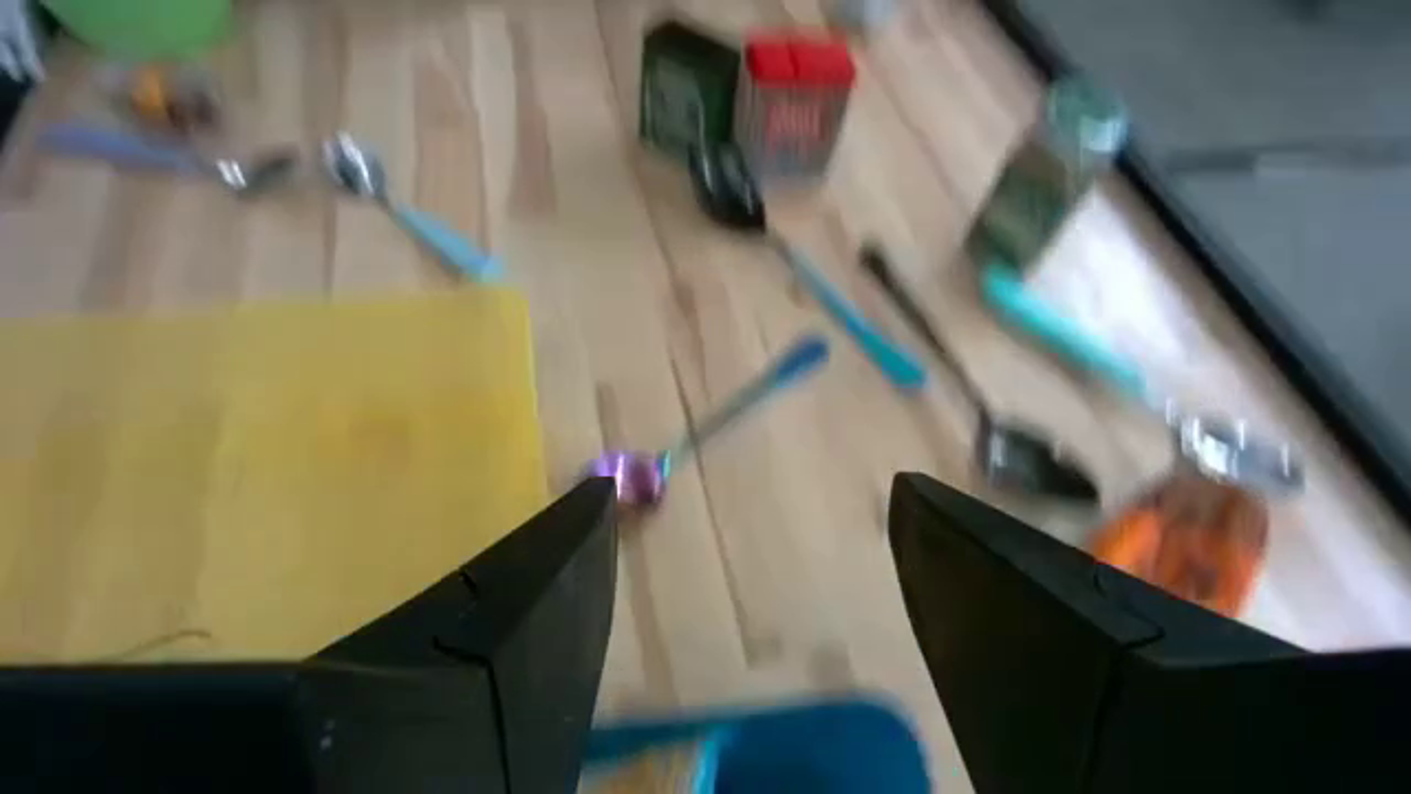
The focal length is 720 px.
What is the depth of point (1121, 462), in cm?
38.3
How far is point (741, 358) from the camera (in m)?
0.40
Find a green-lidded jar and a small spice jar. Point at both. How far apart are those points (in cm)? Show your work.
Green-lidded jar: at (1070, 146), depth ≈ 37.0 cm
Small spice jar: at (1187, 537), depth ≈ 32.9 cm
Offset in the image plane ≈ 19.7 cm
Depth offset = 37.0 − 32.9 = 4.1 cm
Total distance = √(offset in the image plane² + depth offset²) = √(19.7² + 4.1²) = 20.1 cm
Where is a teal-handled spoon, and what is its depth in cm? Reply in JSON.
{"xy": [640, 470], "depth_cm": 33.7}
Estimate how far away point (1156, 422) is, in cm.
40.0
